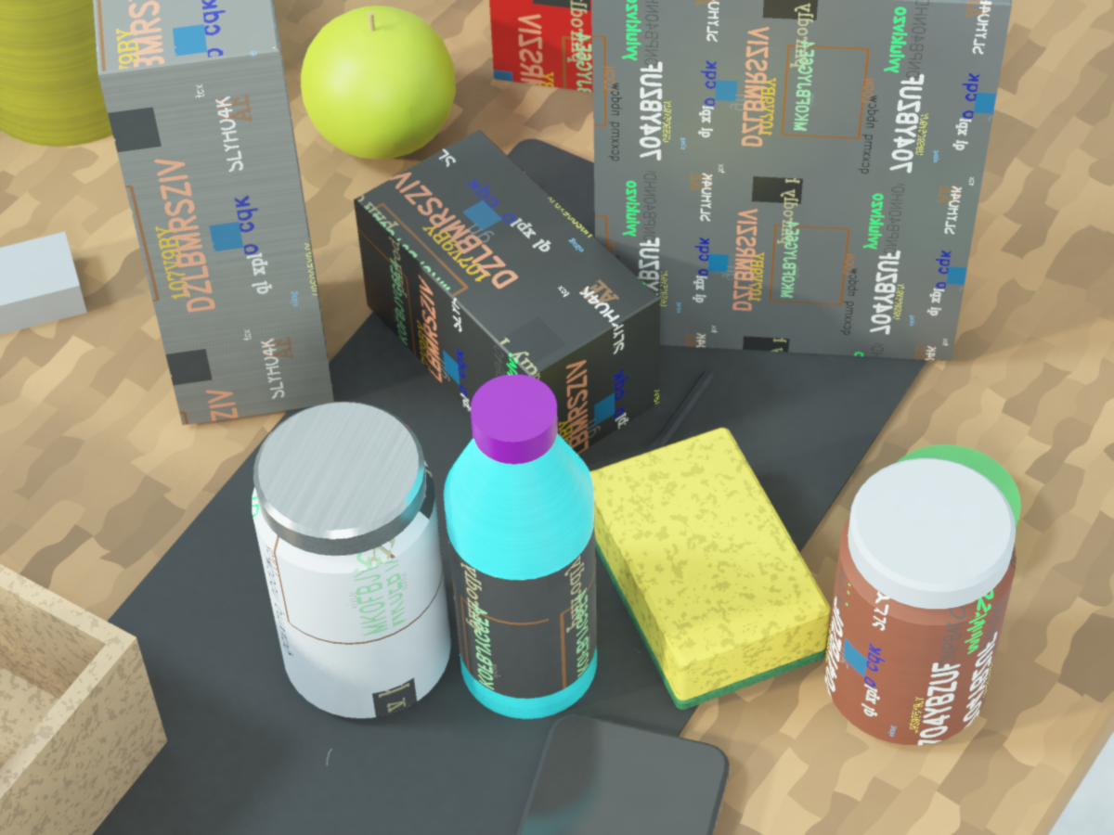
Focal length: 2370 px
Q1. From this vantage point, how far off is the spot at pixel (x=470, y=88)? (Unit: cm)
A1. 116 cm

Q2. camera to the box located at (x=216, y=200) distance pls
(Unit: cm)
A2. 93 cm

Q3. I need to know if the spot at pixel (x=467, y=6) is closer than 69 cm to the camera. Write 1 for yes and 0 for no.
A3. 0

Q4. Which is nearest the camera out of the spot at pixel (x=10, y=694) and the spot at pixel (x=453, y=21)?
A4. the spot at pixel (x=10, y=694)

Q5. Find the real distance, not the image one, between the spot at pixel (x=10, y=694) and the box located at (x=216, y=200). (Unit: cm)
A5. 21 cm

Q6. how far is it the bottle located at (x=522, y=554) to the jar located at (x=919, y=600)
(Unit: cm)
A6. 14 cm

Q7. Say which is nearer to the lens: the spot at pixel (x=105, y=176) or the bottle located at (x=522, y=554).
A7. the bottle located at (x=522, y=554)

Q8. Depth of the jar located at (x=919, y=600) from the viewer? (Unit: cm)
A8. 85 cm

